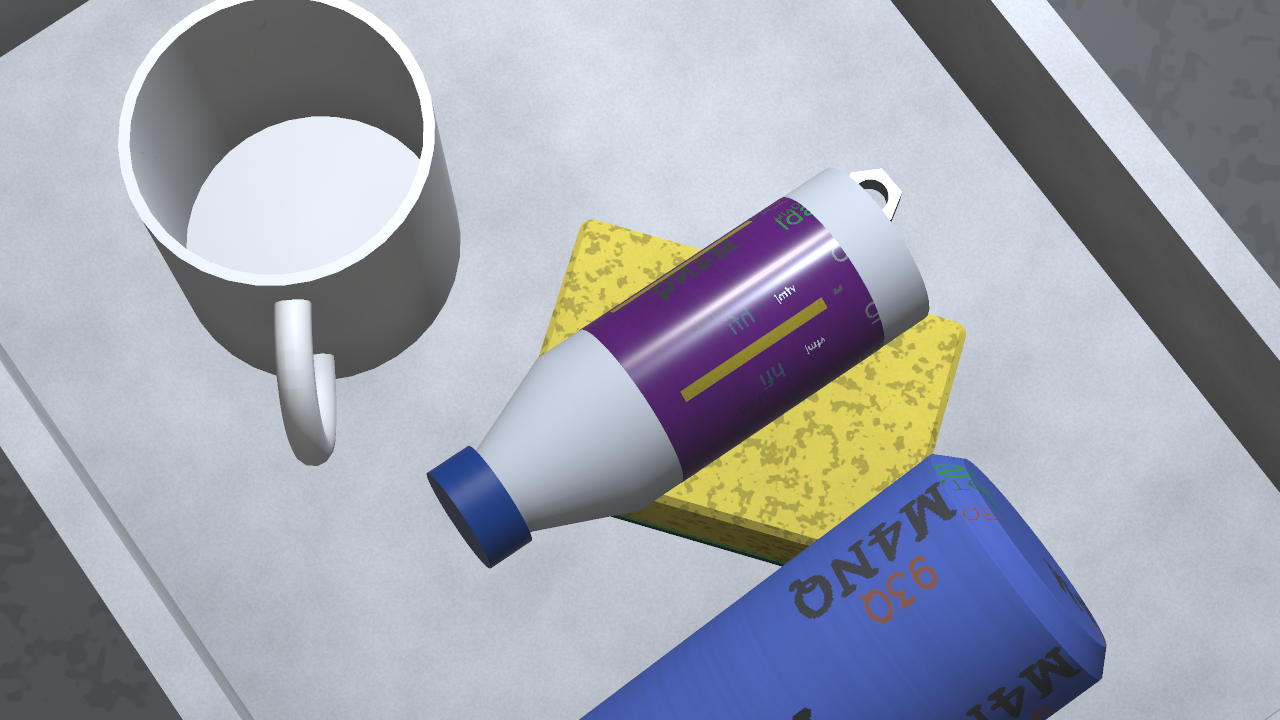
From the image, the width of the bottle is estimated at 0.048 m.
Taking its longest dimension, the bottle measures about 0.138 m.
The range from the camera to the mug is 0.835 m.
